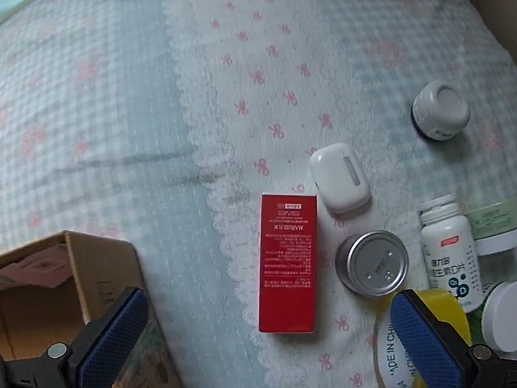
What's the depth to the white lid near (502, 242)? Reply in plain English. The camera is 18.9 cm from the white lid near (502, 242).
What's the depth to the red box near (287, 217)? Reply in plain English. The camera is 20.7 cm from the red box near (287, 217).
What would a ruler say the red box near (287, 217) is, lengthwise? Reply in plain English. It's 10.1 cm long.
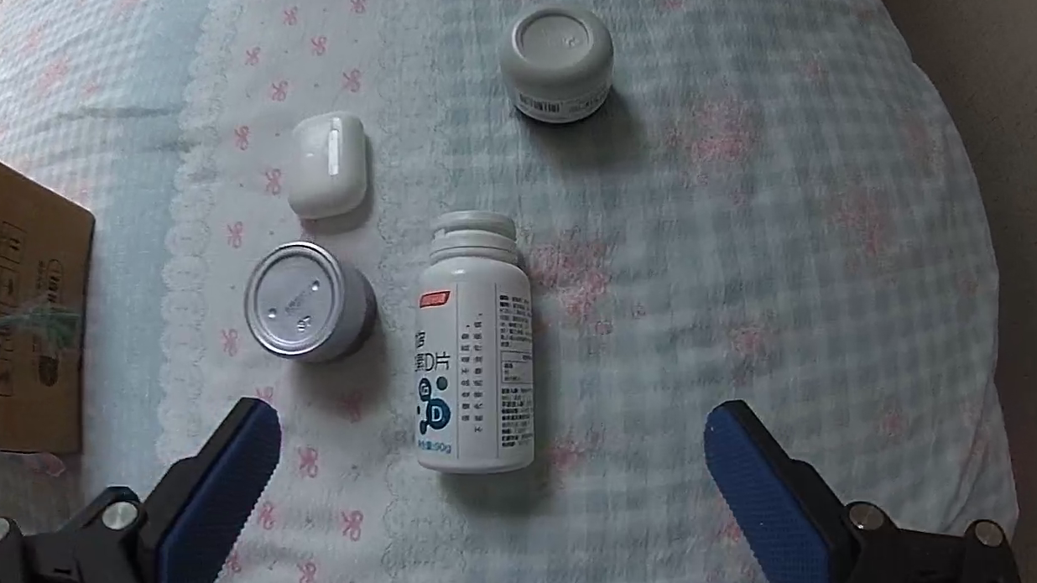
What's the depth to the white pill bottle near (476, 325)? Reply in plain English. The camera is 19.7 cm from the white pill bottle near (476, 325).
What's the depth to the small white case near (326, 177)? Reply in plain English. The camera is 24.9 cm from the small white case near (326, 177).
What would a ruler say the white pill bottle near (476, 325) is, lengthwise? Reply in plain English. It's 10.5 cm long.
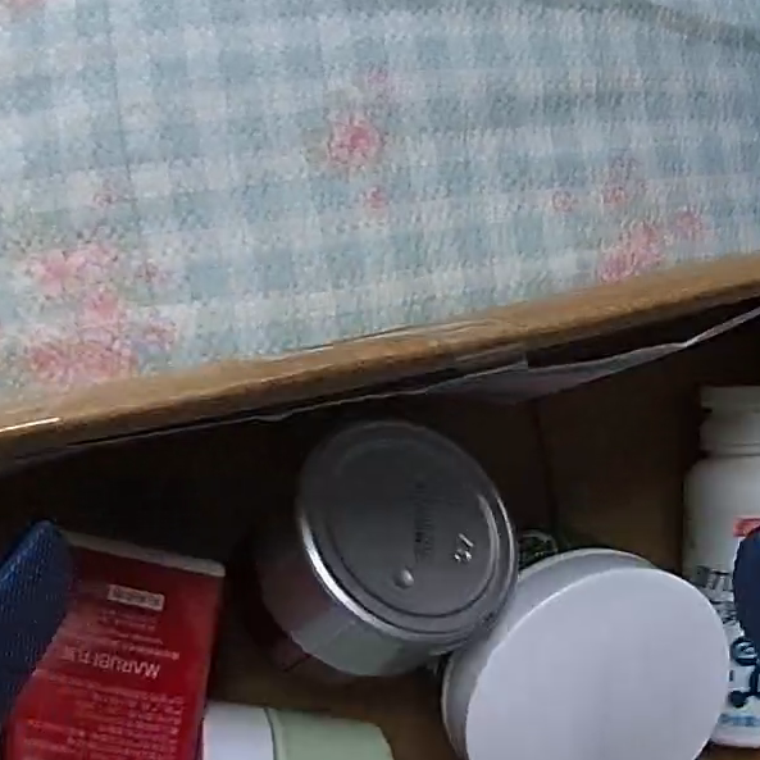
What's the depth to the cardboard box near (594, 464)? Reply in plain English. The camera is 21.5 cm from the cardboard box near (594, 464).
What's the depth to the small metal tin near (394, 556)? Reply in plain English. The camera is 14.8 cm from the small metal tin near (394, 556).
